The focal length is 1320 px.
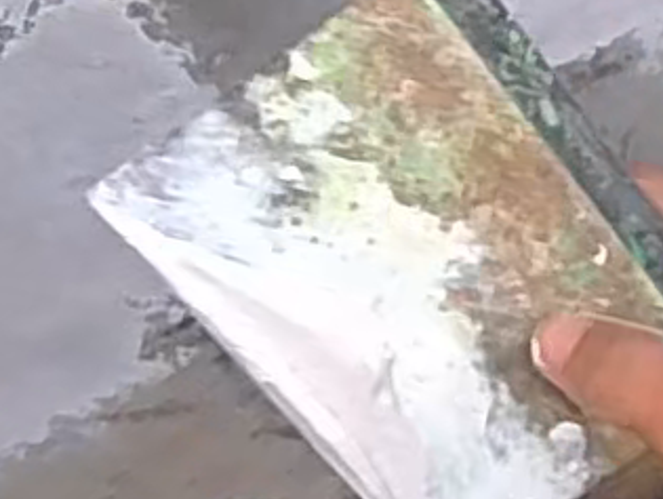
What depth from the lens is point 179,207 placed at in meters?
0.27

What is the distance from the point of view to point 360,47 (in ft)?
0.83

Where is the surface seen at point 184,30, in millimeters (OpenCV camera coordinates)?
(-34, -51, 314)

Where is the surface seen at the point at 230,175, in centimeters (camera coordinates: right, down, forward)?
(-2.0, -1.5, 27.0)

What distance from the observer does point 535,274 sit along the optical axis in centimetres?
27.3

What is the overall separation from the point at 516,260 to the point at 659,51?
13.8cm

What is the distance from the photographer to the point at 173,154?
26.8 cm

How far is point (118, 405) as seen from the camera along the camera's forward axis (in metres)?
0.45

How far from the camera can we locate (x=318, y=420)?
0.29 m

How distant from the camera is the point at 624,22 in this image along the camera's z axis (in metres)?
0.36

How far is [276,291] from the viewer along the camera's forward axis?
0.918 feet

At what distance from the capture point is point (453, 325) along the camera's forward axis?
0.917ft

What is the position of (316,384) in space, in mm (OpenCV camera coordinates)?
(-3, 28, 285)
